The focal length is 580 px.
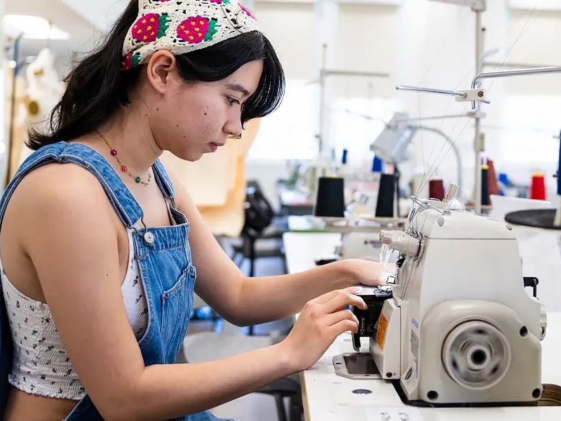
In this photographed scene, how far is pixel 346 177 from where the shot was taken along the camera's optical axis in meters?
3.49

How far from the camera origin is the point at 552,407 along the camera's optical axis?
2.78ft

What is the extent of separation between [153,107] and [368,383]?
1.86ft

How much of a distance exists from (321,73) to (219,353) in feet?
7.00

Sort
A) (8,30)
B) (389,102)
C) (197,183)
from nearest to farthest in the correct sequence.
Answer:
(197,183) < (8,30) < (389,102)

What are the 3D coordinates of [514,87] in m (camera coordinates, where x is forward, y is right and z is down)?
(7.07, 2.88, -1.52)

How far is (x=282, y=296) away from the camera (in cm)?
127

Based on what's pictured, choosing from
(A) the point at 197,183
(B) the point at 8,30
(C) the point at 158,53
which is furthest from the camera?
(B) the point at 8,30

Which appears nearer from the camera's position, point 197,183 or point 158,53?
point 158,53

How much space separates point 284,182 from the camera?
6312 mm

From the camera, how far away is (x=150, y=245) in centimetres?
94

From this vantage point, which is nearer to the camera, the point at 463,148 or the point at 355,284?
the point at 355,284

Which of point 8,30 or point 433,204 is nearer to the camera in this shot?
point 433,204

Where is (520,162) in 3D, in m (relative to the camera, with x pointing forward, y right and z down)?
(7.12, 2.98, -0.60)

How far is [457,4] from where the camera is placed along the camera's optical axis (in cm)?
172

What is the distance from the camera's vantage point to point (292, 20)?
7335 millimetres

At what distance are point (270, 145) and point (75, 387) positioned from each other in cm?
663

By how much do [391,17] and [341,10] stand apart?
25.7 inches

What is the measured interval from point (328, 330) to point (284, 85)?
1.59 ft

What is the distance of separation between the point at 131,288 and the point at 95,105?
31 cm

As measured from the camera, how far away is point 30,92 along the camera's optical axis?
3.48m

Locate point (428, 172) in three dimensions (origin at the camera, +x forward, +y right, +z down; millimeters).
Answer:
(1348, 348, -88)

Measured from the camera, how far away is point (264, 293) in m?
1.28
